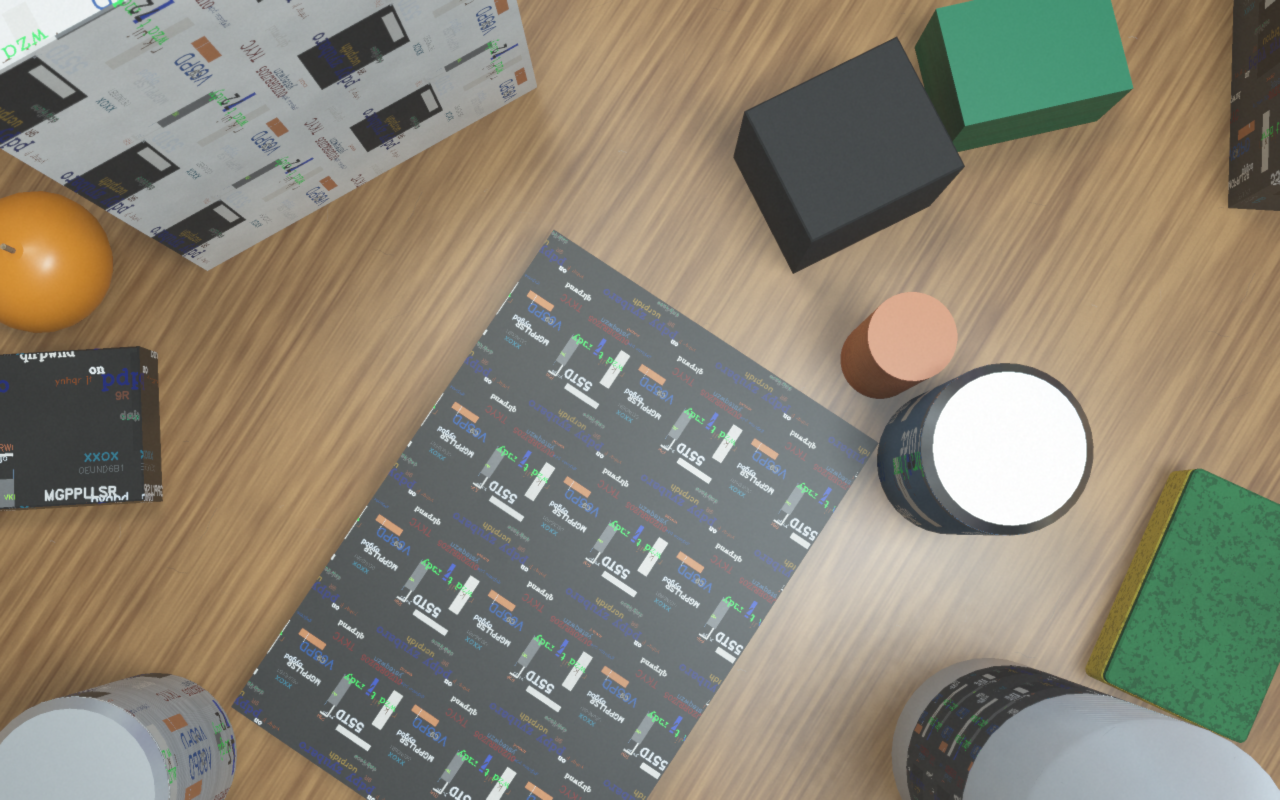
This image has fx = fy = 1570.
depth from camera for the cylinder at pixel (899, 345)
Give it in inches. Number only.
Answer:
24.9
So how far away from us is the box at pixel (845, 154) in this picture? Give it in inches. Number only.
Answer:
25.5
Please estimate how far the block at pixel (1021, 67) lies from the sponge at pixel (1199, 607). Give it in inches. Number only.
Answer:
9.7
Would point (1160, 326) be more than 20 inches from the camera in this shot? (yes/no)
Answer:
yes
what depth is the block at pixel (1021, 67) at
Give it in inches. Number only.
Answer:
26.7
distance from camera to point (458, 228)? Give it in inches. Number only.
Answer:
28.6
